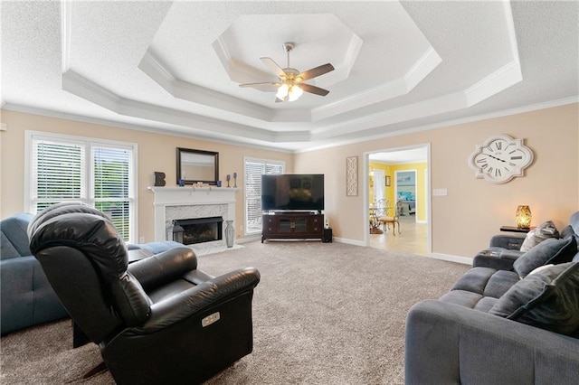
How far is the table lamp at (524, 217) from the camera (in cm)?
355.5
